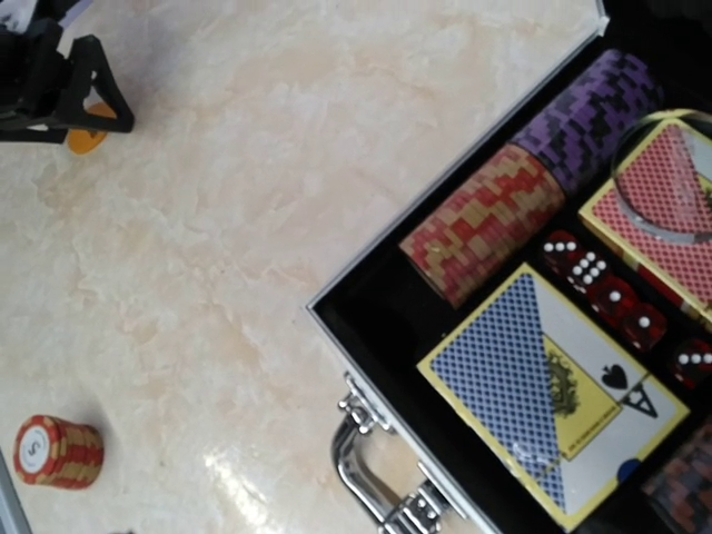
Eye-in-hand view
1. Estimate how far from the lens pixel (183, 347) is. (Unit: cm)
Roughly 31.7 centimetres from the viewpoint.
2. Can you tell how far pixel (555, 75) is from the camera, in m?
The camera is 0.258 metres from pixel (555, 75).
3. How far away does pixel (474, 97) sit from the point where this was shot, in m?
Depth: 0.309 metres.
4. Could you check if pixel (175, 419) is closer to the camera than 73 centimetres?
yes
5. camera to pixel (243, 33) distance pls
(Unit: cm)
About 40.8 centimetres from the camera.
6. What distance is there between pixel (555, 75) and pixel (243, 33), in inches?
About 9.8 inches apart.
